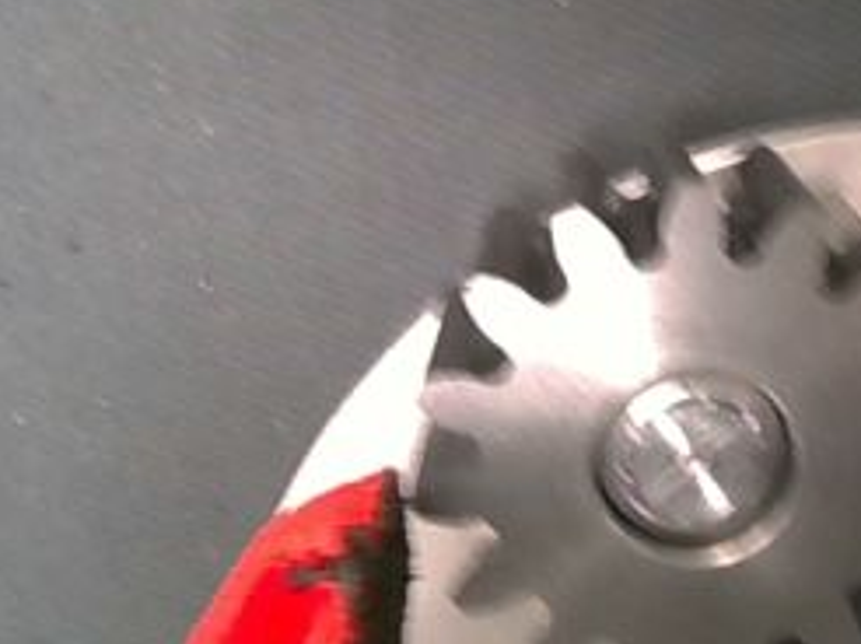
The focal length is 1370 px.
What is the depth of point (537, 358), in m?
0.093
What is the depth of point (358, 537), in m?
0.084
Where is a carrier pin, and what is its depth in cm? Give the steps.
Position in the image: (698, 453)
Edges: (601, 447), (787, 478)
Apparent span = √((787 − 601)² + (478 − 447)²) = 189 px
Real span ≈ 1.3 cm
Depth = focal length × real span ÷ apparent span = 1370 × 1.3 ÷ 189 = 9.4 cm
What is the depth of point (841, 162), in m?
0.120
